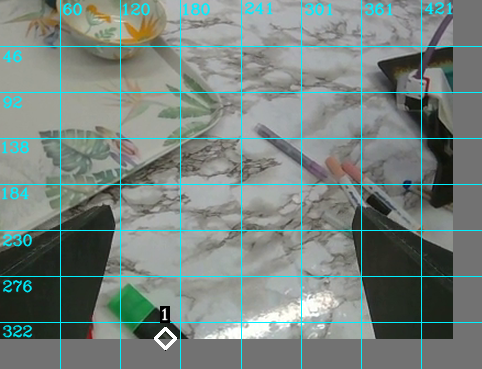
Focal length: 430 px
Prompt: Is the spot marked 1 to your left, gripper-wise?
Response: yes

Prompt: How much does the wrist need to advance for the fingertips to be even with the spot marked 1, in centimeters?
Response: 3.3

